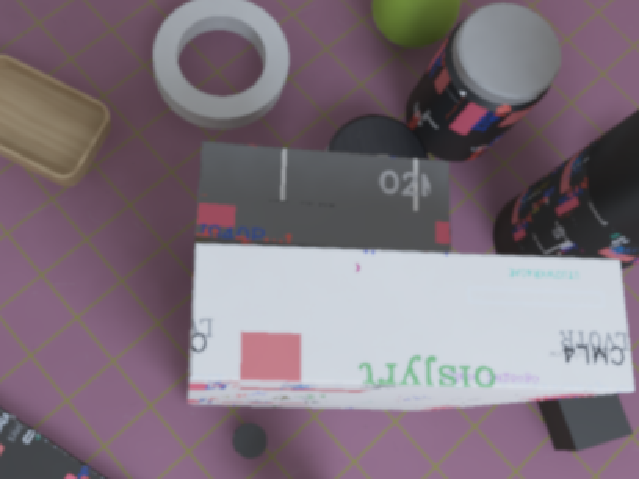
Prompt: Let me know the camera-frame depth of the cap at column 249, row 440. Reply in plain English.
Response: About 22.4 inches.

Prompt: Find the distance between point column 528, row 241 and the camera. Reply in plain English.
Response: 23.5 inches, roughly.

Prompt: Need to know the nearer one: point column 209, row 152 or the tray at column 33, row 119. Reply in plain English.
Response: Point column 209, row 152, it seems.

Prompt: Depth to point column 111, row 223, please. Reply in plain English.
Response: Depth: 23.7 inches.

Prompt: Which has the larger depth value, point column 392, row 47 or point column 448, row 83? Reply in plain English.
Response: Point column 392, row 47 is the farther one.

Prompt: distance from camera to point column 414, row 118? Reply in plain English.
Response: Around 25.3 inches.

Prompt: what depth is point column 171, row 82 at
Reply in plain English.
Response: It's 24.2 inches away.

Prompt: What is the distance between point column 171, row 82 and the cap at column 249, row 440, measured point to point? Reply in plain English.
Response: Approximately 11.5 inches.

